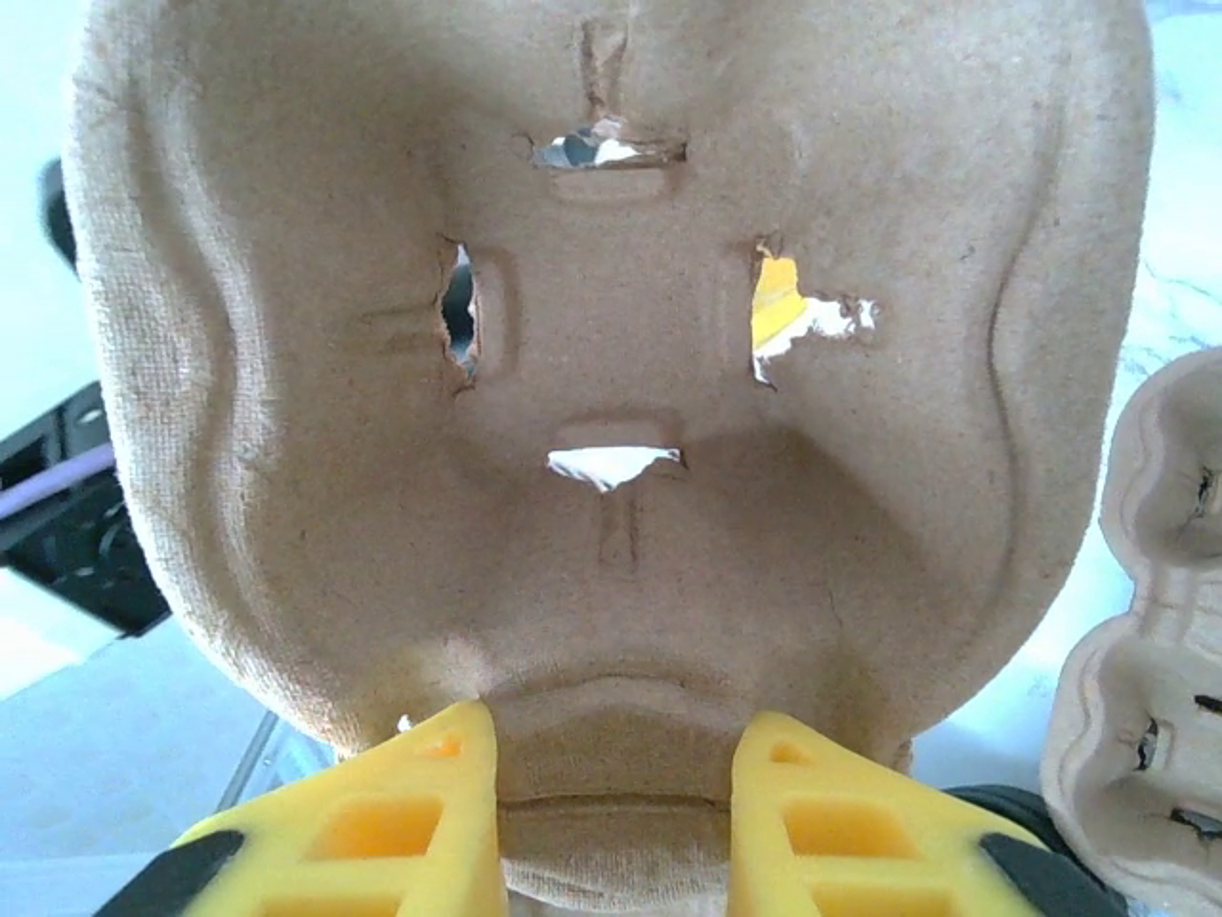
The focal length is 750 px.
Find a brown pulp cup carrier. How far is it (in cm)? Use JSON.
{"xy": [860, 533], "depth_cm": 9.6}
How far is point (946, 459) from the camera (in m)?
0.08
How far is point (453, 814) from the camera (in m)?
0.07
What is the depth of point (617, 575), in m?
0.10
